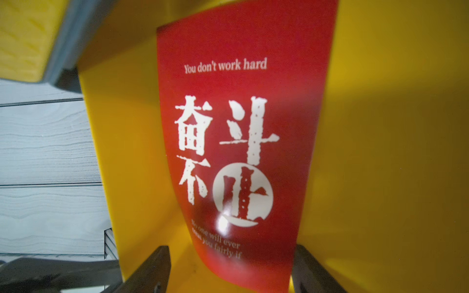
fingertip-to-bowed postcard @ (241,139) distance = 6 cm.
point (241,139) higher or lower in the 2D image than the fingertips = Higher.
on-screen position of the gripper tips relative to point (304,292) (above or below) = Above.
